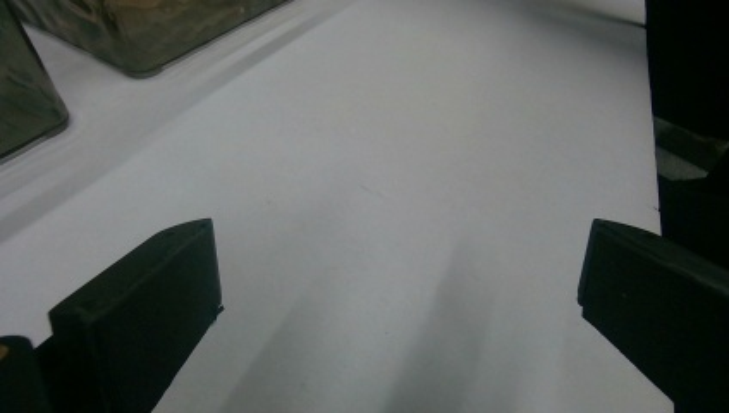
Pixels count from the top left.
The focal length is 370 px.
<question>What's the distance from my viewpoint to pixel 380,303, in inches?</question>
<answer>5.3 inches</answer>
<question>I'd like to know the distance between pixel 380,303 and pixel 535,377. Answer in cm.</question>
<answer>5.9 centimetres</answer>
